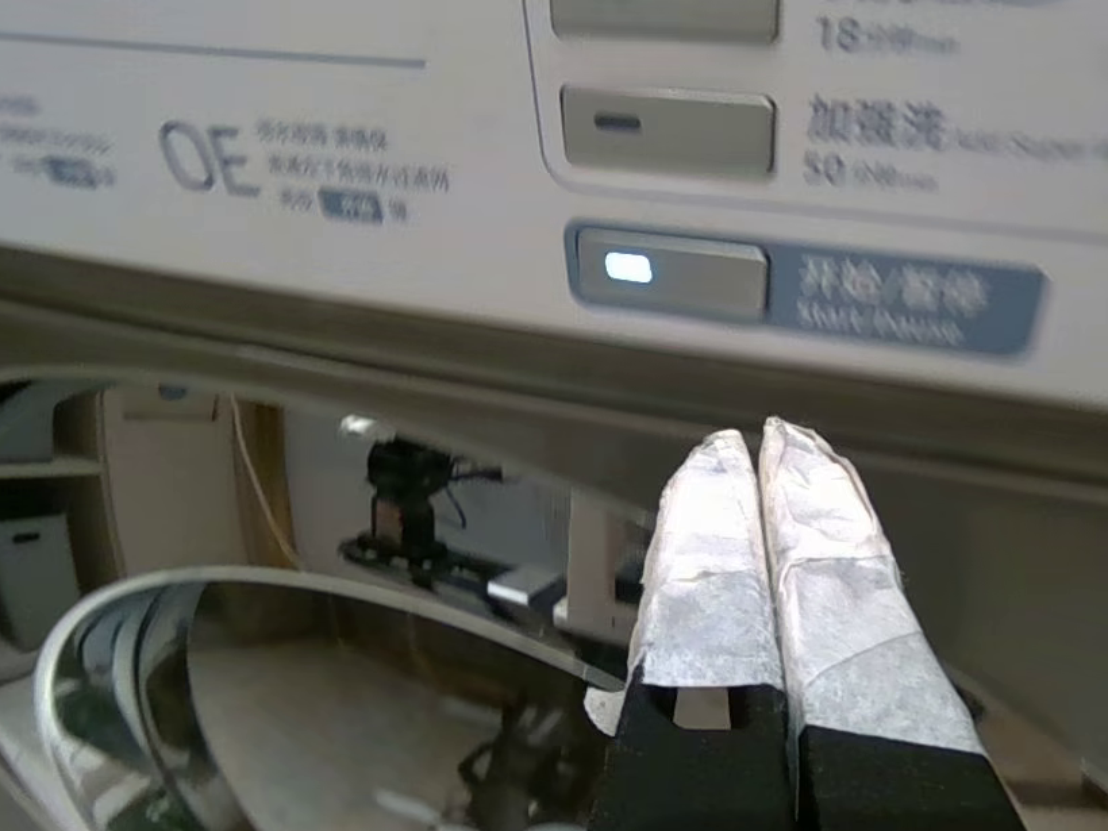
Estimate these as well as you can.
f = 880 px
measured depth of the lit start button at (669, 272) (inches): 5.2
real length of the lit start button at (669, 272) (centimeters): 3.0
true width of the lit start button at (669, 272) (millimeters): 12
